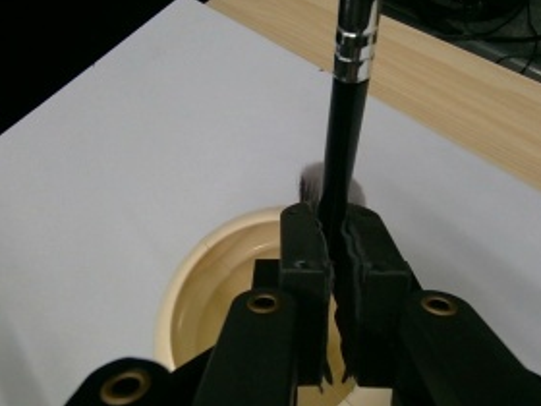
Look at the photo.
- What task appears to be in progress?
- Moving a brush at a round container.
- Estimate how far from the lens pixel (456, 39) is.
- 131.1 centimetres
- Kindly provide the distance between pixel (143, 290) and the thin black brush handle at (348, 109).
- 24.1 centimetres
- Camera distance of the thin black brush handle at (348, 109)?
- 8.3 centimetres
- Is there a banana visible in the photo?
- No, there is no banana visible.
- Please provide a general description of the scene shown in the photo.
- A black gripper holds a slender black-handled item with a silver band above a pale grey or white surface. A round cream-coloured container sits beneath the gripper, and a soft grey tuft is visible behind the handle. A strip of light wood runs along the upper right, with dark cables beyond it.
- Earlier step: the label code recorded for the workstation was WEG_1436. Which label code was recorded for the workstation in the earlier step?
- The recorded label code was WEG_1436.
